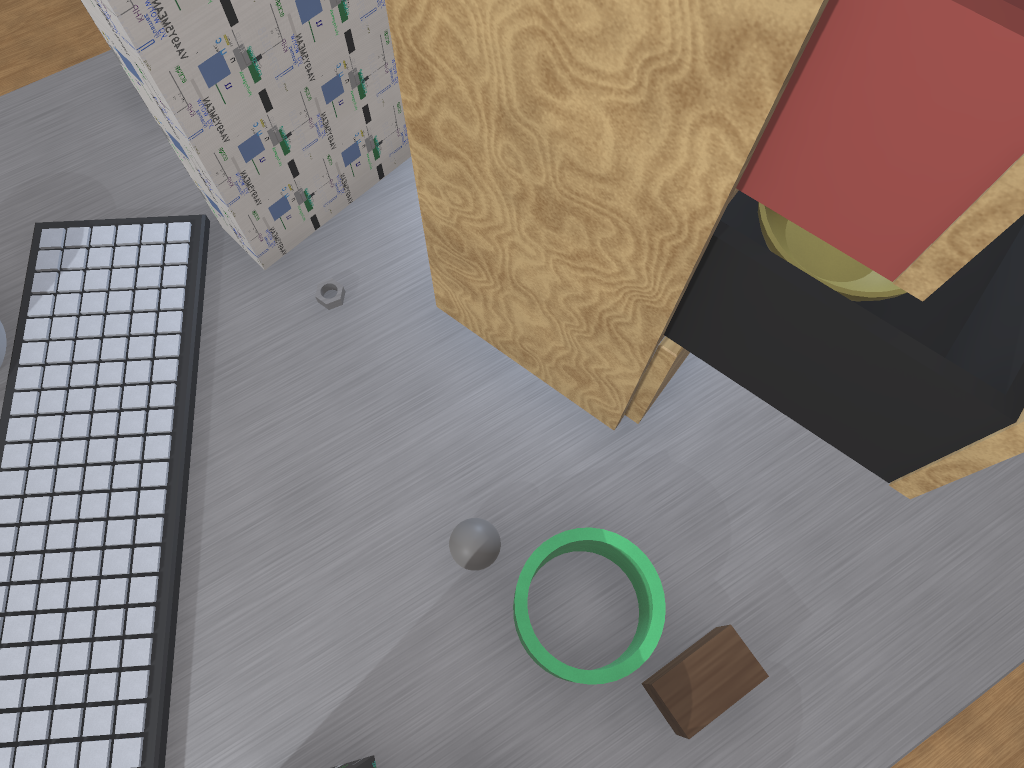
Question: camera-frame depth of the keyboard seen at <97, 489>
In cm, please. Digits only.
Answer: 51.0

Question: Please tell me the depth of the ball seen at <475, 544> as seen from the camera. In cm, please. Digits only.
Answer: 48.3

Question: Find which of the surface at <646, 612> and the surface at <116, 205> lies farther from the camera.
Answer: surface at <116, 205>

